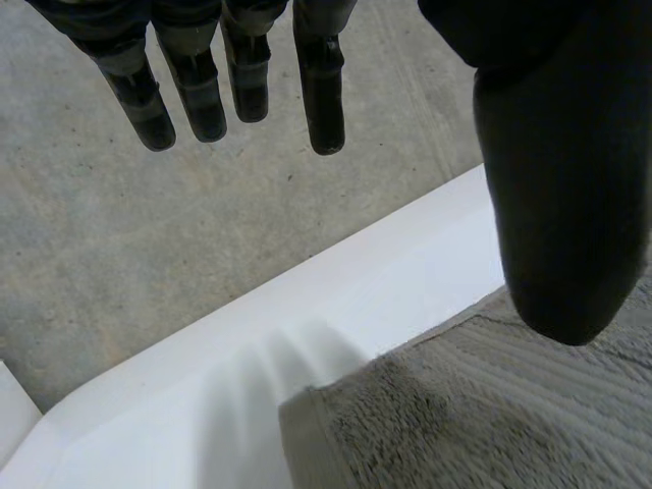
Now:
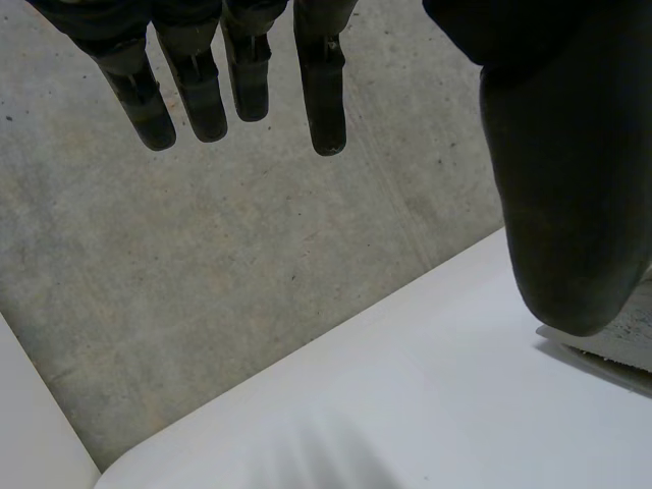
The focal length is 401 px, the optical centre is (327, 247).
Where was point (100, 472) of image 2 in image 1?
[41, 412]
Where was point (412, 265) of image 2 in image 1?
[429, 172]
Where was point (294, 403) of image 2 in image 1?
[306, 314]
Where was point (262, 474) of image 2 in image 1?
[276, 395]
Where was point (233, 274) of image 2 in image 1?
[214, 169]
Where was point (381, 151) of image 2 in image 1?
[400, 27]
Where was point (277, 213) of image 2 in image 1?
[271, 94]
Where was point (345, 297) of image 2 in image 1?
[352, 207]
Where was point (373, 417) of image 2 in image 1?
[441, 312]
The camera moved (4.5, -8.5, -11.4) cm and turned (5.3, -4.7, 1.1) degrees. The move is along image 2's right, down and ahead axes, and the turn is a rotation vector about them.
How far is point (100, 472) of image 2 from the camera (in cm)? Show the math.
In image 1: (41, 412)
Lens distortion: small
Without the rotation = (41, 412) rotated by (-5.3, 4.7, -1.1) degrees = (81, 452)
Parallax in y = 452 - 472 = -20 px
Pixels from centre = 452 - 247 = 205 px
Depth = (focal length * move down - pixels from centre * move ahead) / parallax = (401 * (-8.5) - 205 * (-11.4)) / (-20) = (-3408.5 - (-2337)) / (-20) = -1071.5 / (-20) = 53.6 cm
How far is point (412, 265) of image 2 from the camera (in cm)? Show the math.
In image 1: (429, 172)
Lens distortion: small
Without the rotation = (429, 172) rotated by (-5.3, 4.7, -1.1) degrees = (462, 206)
Parallax in y = 206 - 265 = -59 px
Pixels from centre = 206 - 247 = -41 px
Depth = (focal length * move down - pixels from centre * move ahead) / parallax = (401 * (-8.5) - (-41) * (-11.4)) / (-59) = (-3408.5 - 467.4) / (-59) = -3875.9 / (-59) = 65.7 cm
